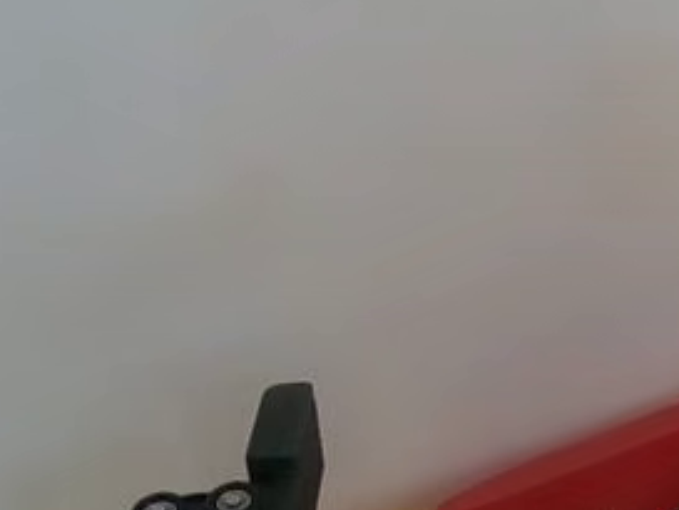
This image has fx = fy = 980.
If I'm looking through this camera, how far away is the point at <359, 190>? 36.6 cm
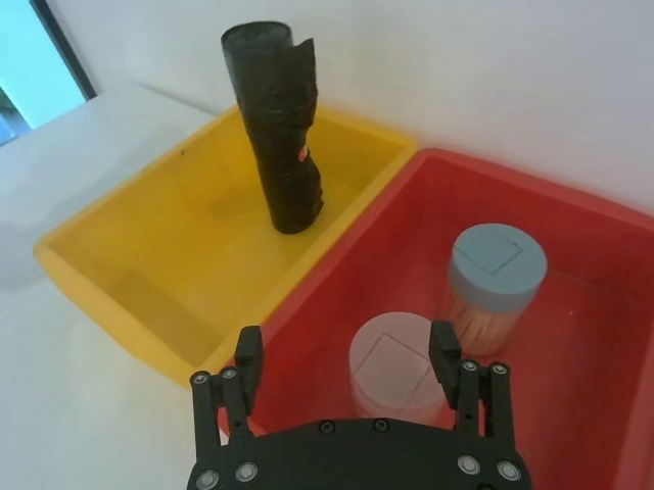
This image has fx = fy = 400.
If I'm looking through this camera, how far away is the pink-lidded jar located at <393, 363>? 19.4 cm
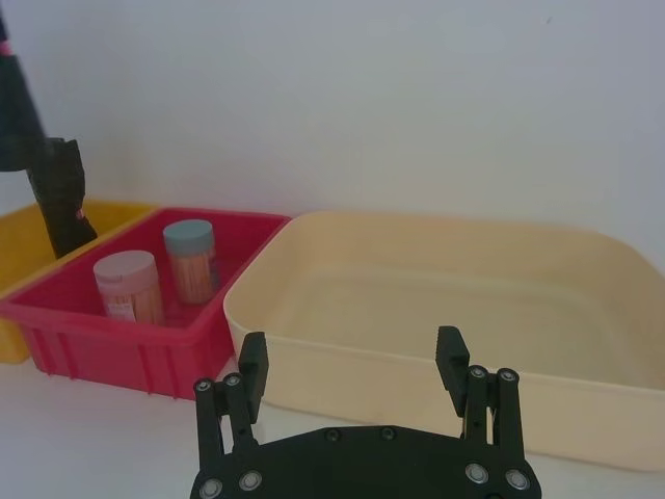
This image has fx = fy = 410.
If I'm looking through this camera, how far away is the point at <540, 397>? 25.3 cm
